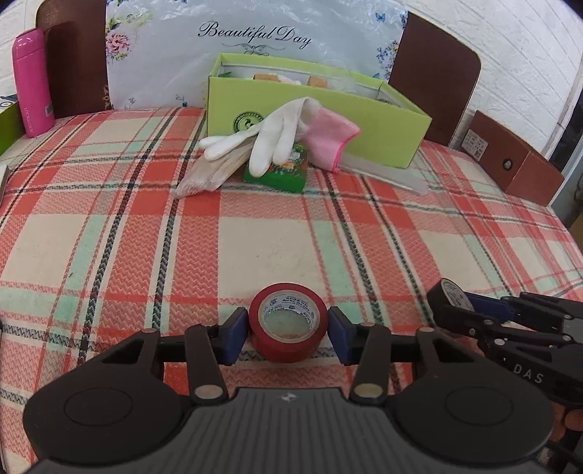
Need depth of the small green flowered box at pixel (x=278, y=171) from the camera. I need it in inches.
The depth of the small green flowered box at pixel (x=278, y=171) is 9.9 in.
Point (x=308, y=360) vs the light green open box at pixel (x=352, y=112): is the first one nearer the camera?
yes
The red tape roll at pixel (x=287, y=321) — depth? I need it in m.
The estimated depth of the red tape roll at pixel (x=287, y=321) from the camera is 0.159 m.
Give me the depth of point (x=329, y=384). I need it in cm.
From where the picture was taken, point (x=329, y=384) is about 14.9 cm away.
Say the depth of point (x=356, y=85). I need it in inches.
In this image, the depth of point (x=356, y=85) is roughly 15.3 in.
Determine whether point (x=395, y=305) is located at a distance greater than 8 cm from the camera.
yes
